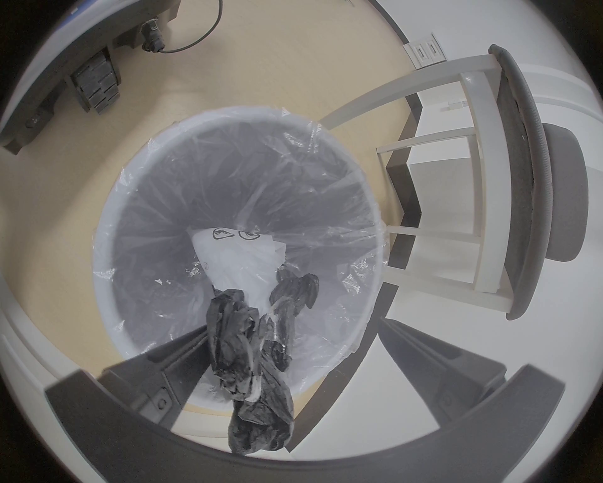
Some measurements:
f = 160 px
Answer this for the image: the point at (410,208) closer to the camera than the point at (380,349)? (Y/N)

N

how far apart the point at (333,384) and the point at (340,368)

It's about 2.9 inches.

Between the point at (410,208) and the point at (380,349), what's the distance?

They're about 25.6 inches apart.

